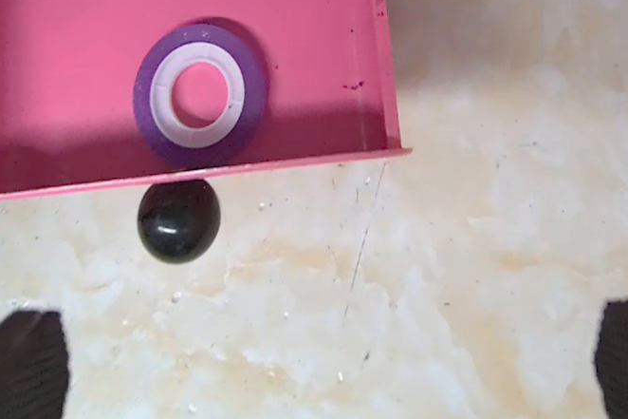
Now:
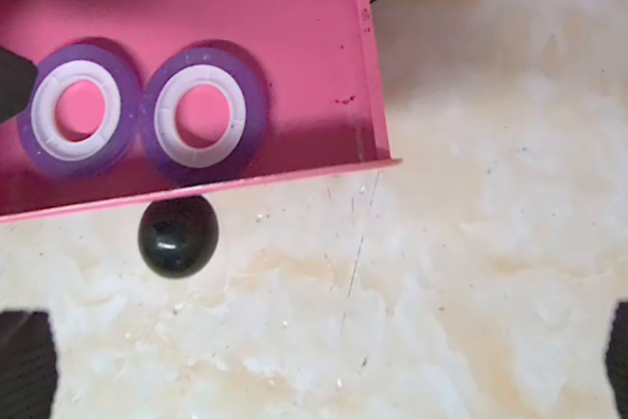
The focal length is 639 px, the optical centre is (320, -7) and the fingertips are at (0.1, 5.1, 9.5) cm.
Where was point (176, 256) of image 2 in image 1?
[176, 241]
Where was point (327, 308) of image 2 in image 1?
[330, 300]
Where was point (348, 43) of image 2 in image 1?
[359, 27]
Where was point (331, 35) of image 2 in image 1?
[341, 19]
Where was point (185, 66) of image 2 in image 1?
[183, 43]
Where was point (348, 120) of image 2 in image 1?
[357, 106]
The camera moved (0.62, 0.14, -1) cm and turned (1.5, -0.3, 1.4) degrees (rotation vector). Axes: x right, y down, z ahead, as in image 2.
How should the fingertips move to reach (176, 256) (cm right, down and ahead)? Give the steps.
In image 1: (176, 241)
Lens distortion: small
Corrected for the turn = (176, 241) rotated by (-1.5, 0.3, -1.4) degrees = (184, 264)
Parallax in x = 184 − 176 = 8 px, too small to triangulate
Estimated depth ≈ 23.8 cm
Right of the camera ≈ -5.4 cm
Down from the camera ≈ 9.1 cm
From the fingertips = (right, down, depth) − fingertips = (-5.4, 9.1, 23.8) − (0.1, 5.1, 9.5) = (-5.5, 4.0, 14.3) cm
Between the fingers? no
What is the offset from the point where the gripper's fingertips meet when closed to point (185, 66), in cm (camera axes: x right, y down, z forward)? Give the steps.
In image 1: (183, 43)
Lens distortion: small
Corrected for the turn = (183, 43) rotated by (-1.5, 0.3, -1.4) degrees = (188, 63)
Parallax in x = 188 − 185 = 3 px, too small to triangulate
Estimated depth ≈ 25.7 cm
Right of the camera ≈ -5.4 cm
Down from the camera ≈ 2.7 cm
From the fingertips = (right, down, depth) − fingertips = (-5.4, 2.7, 25.7) − (0.1, 5.1, 9.5) = (-5.5, -2.4, 16.2) cm
Between the fingers? no
